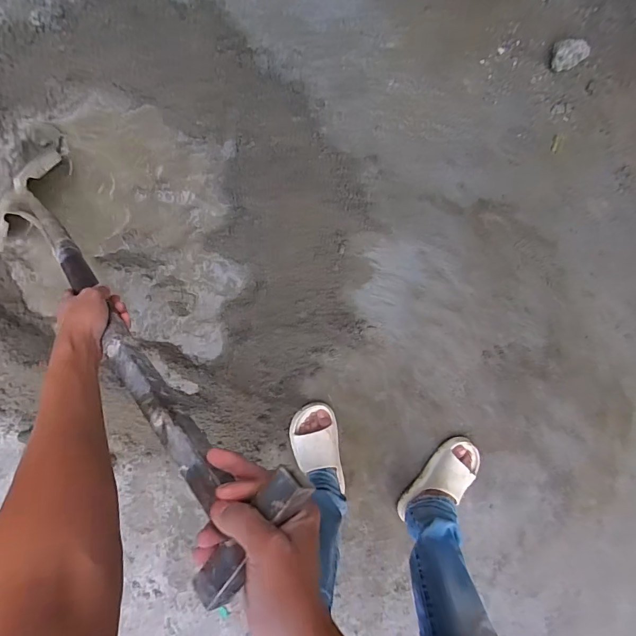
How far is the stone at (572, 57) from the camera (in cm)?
88.3
